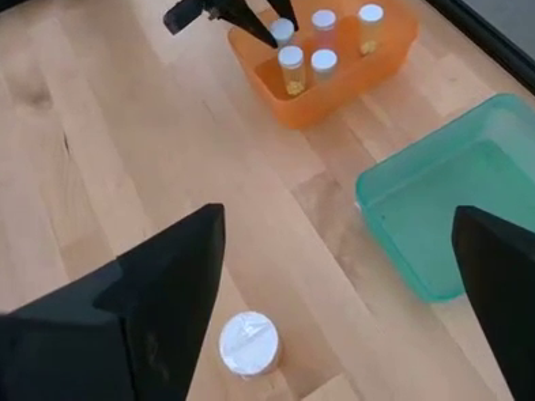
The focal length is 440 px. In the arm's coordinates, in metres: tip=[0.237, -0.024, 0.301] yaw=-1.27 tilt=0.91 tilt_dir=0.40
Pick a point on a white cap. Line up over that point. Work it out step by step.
White cap: at (249, 333)
Going straight down, the gripper lands at: (359, 365)
Error right in the picture ≈ -0.082 m
Error up in the picture ≈ 0.016 m
Picture right, in the arm's axes = (cos(yaw), sin(yaw)) = (cos(-1.27), sin(-1.27)) = (0.296, -0.955)
Picture up, in the arm's axes = (-sin(yaw), cos(yaw)) = (0.955, 0.296)
Move = error right × picture right + error up × picture up = -0.082 × (0.296, -0.955) + 0.016 × (0.955, 0.296) = (-0.009, 0.083) m
New position = tip + move = (0.237, -0.024) + (-0.009, 0.083) = (0.228, 0.059) m
Length of the move = √((-0.009)² + 0.083²) = 0.083 m
Already lined up (within 0.02 m)? 0.083 ≥ 0.02, so no
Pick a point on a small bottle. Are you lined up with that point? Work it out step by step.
Small bottle: at (289, 53)
Going straight down, the gripper lands at: (359, 365)
Error right in the picture ≈ -0.053 m
Error up in the picture ≈ 0.303 m
Picture right, in the arm's axes = (cos(yaw), sin(yaw)) = (cos(-1.27), sin(-1.27)) = (0.296, -0.955)
Picture up, in the arm's axes = (-sin(yaw), cos(yaw)) = (0.955, 0.296)
Move = error right × picture right + error up × picture up = -0.053 × (0.296, -0.955) + 0.303 × (0.955, 0.296) = (0.274, 0.140) m
New position = tip + move = (0.237, -0.024) + (0.274, 0.140) = (0.511, 0.116) m
Length of the move = √(0.274² + 0.140²) = 0.308 m
Lined up (within 0.02 m)? 0.308 ≥ 0.02, so no
